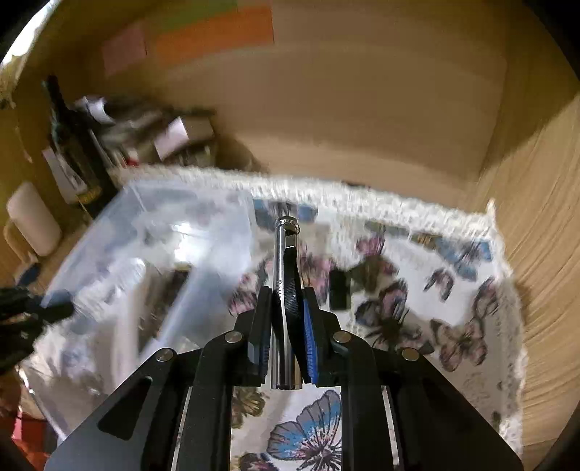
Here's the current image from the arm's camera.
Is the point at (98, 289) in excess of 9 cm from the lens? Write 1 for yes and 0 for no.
1
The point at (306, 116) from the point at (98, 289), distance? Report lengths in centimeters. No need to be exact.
36 cm
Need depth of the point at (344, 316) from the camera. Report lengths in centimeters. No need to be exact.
18 cm
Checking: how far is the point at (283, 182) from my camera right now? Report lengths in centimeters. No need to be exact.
28 cm
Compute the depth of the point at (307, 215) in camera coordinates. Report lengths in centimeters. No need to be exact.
26 cm
